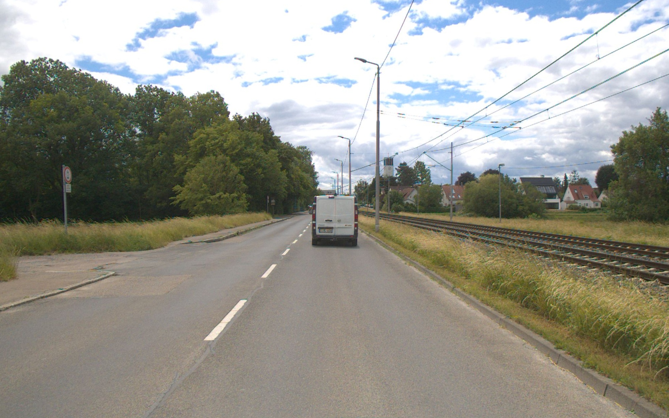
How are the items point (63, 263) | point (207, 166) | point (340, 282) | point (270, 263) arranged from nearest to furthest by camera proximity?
point (340, 282), point (270, 263), point (63, 263), point (207, 166)

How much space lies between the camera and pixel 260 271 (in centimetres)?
1397

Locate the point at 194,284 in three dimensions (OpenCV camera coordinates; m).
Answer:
(-2.84, 1.46, 11.79)

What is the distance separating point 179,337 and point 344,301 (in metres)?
3.40

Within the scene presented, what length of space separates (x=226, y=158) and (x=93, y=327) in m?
70.0

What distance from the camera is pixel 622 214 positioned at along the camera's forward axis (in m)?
45.8

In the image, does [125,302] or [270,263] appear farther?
[270,263]

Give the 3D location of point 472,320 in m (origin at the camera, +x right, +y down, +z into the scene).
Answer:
(1.93, 1.48, 8.08)

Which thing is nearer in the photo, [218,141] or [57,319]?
[57,319]

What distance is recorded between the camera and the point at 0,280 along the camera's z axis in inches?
492

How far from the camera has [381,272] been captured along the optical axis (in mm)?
13995

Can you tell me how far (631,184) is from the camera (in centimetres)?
4597

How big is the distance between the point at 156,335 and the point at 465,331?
150 inches

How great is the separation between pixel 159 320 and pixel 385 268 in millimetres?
7727

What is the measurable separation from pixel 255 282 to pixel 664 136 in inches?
1634

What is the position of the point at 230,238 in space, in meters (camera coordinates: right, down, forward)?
(-5.39, 1.45, 30.05)

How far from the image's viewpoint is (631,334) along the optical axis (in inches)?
226

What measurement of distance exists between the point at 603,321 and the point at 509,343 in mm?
1835

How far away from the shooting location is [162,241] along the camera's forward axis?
25133 millimetres

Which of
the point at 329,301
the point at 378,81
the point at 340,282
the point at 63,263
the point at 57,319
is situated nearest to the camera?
the point at 57,319

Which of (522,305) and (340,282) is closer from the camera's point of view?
(522,305)

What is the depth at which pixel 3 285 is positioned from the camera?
11.9 meters

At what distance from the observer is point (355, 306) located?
30.0 feet
